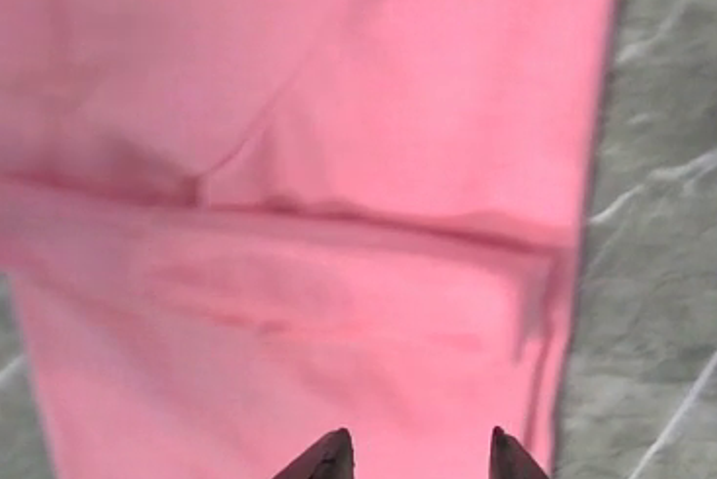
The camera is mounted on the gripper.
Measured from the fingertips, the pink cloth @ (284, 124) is 5 inches away.
